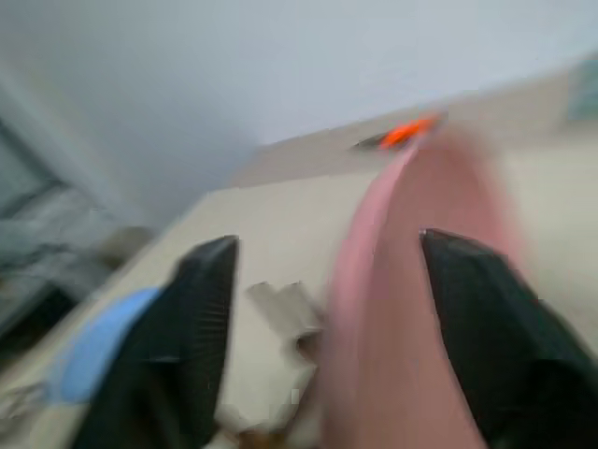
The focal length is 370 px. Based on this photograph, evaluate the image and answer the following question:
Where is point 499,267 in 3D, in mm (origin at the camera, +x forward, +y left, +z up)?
(73, -41, -9)

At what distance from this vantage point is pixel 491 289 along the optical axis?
0.228 ft

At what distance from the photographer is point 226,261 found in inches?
3.59

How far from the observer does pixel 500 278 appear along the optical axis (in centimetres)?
7.0

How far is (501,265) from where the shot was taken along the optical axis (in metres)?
0.075

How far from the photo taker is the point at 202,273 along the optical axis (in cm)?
7.6

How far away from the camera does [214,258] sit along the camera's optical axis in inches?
3.29

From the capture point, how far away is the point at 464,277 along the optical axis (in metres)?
0.078

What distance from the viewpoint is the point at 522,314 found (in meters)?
0.064

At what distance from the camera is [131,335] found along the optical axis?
0.218ft
